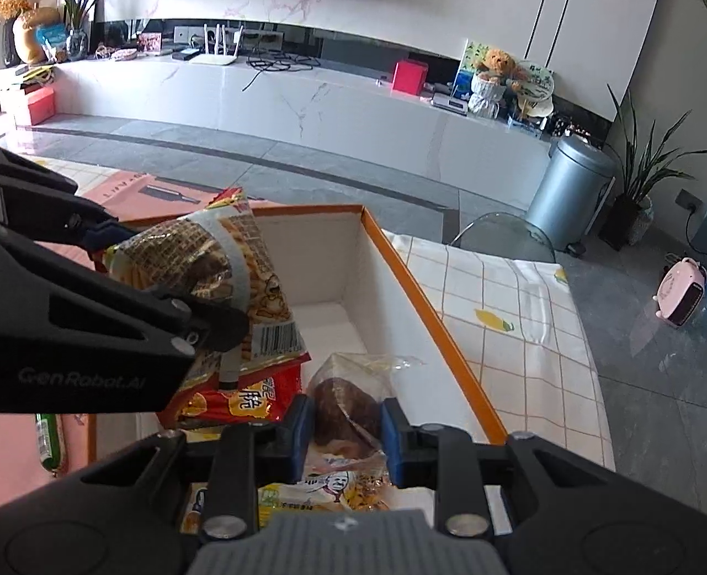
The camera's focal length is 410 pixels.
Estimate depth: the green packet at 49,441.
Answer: Looks like 0.23 m.
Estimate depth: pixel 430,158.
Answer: Looks like 1.59 m.
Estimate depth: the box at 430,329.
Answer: Looks like 0.27 m.
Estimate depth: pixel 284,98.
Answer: Looks like 1.55 m.
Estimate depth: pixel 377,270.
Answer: Looks like 0.33 m.
